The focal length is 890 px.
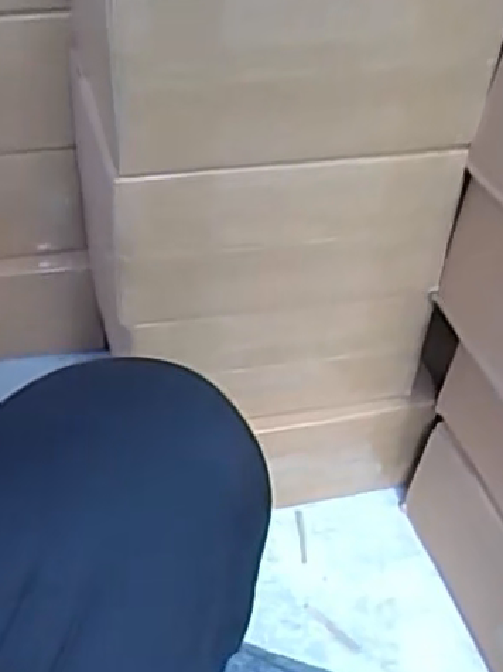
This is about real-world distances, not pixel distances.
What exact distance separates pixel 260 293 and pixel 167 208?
4.16 inches

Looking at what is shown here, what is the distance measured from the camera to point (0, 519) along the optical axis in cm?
34.0

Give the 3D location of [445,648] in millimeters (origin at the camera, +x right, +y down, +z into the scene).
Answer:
(168, 273, 784)

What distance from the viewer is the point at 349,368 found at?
0.76 metres

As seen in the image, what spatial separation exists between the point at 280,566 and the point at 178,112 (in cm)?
43.6

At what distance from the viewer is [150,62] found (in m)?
0.55

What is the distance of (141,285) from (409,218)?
0.659 feet

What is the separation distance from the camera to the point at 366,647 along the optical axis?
77.5cm

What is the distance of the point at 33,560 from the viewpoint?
1.091 ft

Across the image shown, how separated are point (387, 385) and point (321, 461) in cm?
10.3

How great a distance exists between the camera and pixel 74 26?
73.7 cm

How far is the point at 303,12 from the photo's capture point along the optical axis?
0.54 m

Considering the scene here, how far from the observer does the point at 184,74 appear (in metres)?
0.56

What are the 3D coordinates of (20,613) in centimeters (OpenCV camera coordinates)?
(-8.7, 10.5, 32.5)

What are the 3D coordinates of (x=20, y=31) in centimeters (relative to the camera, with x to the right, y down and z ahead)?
(-18.9, -24.5, 72.8)

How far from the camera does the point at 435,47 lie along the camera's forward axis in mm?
577

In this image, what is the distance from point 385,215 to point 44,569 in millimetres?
416

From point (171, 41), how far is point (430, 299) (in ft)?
0.99
